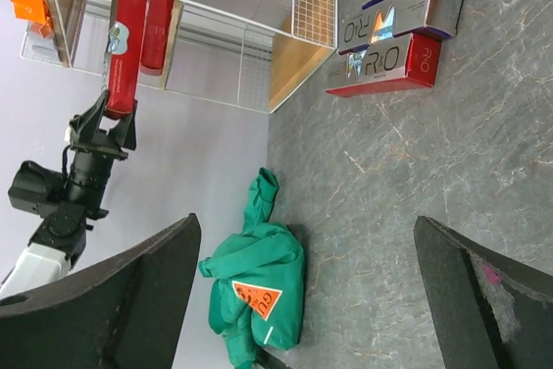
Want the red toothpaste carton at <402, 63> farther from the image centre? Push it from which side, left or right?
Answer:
left
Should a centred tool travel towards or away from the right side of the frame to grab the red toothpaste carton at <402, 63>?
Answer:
towards
